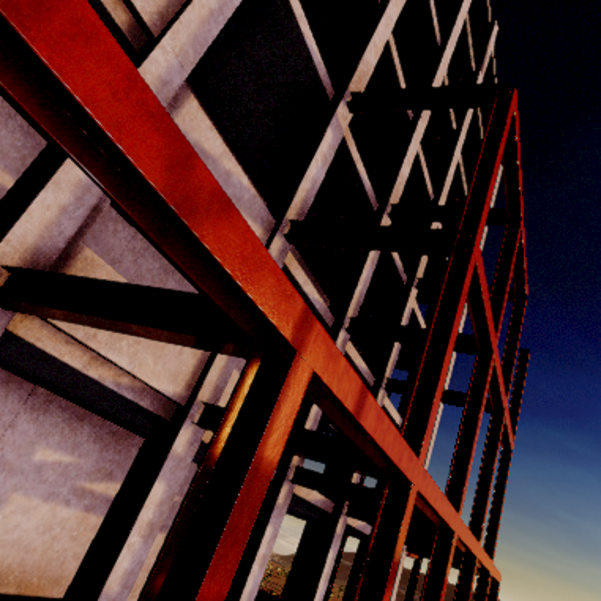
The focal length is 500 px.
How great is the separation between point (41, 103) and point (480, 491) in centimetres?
1435

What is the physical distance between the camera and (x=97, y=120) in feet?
6.95

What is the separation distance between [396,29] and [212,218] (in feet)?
61.2

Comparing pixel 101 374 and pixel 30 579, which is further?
pixel 30 579

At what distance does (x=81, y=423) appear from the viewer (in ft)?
39.2

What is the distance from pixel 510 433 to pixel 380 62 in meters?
12.6

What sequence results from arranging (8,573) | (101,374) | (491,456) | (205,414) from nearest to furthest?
(101,374) → (205,414) → (8,573) → (491,456)

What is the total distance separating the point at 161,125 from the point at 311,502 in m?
12.8

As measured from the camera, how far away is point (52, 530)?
11.7 m

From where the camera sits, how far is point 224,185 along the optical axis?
8.91 meters

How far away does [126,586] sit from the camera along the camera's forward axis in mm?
7967

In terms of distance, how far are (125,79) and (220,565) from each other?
2759mm

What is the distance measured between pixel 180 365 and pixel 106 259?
15.1ft

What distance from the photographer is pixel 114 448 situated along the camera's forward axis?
505 inches

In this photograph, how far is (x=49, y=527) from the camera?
11.6 m

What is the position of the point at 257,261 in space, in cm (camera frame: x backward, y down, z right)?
(-315, -24, -25)

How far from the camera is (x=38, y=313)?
5459 millimetres

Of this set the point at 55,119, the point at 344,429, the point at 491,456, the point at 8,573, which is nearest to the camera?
the point at 55,119

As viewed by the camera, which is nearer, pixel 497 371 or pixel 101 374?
pixel 101 374

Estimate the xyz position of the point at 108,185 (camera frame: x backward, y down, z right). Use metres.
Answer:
(-2.62, -0.57, -0.94)

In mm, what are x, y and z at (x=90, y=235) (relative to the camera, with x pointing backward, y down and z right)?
(-11527, -1412, -4484)

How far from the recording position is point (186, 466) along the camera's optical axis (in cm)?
876

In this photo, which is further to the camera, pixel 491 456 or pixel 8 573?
pixel 491 456
